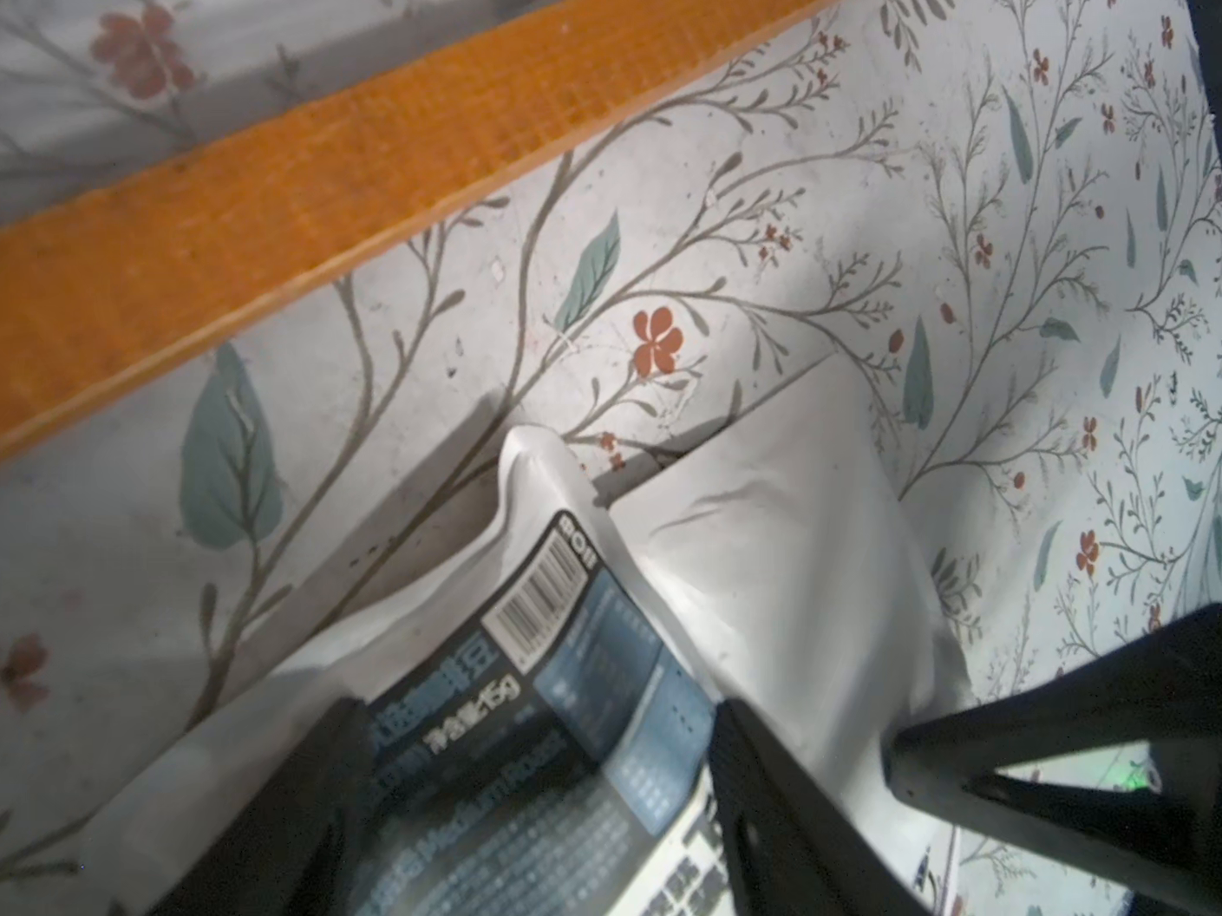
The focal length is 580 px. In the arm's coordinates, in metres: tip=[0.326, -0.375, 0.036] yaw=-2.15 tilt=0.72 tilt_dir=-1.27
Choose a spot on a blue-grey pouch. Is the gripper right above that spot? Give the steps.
Blue-grey pouch: at (614, 662)
Where the gripper would land: (522, 715)
Offset right in the picture ~ 0.020 m
Offset up in the picture ~ 0.005 m
Picture right, in the arm's axes = (cos(yaw), sin(yaw)) = (cos(-2.15), sin(-2.15)) = (-0.547, -0.837)
Picture up, in the arm's axes = (-sin(yaw), cos(yaw)) = (0.837, -0.547)
Move = offset right * picture right + offset up * picture up = 0.020 * (-0.547, -0.837) + 0.005 * (0.837, -0.547) = (-0.007, -0.019) m
Target = tip + move = (0.326, -0.375) + (-0.007, -0.019) = (0.319, -0.394) m
Length of the move = sqrt((-0.007)**2 + (-0.019)**2) = 0.02025 m
Lined up (within 0.02 m)? 0.02025 >= 0.02, so no
